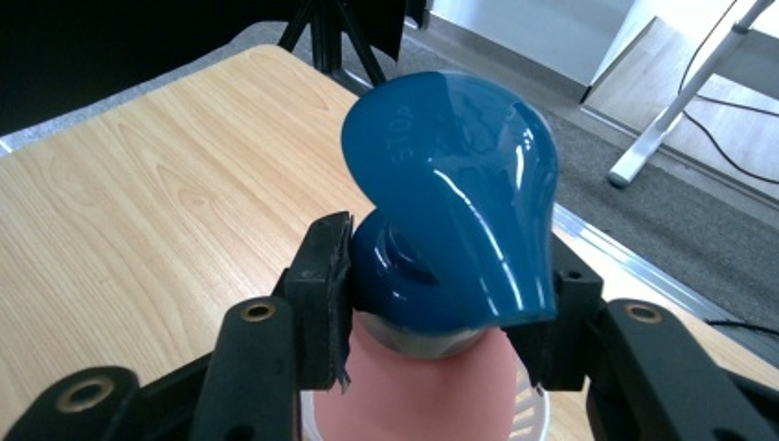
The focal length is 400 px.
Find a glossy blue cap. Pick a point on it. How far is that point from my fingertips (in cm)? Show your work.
Where the fingertips would meet: at (420, 243), depth ≈ 11.2 cm
Glossy blue cap: at (451, 153), depth ≈ 6.4 cm
Forward = object depth - fingertip depth = 6.4 - 11.2 = -4.8 cm
Right of the fingertips ≈ 0.1 cm
Down from the fingertips ≈ -1.7 cm
Total distance = √(forward² + right² + down²) = √((-4.8)² + 0.1² + (-1.7)²) = 5.1 cm
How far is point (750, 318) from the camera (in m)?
1.014
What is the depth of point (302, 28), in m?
1.325
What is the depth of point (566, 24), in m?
1.347
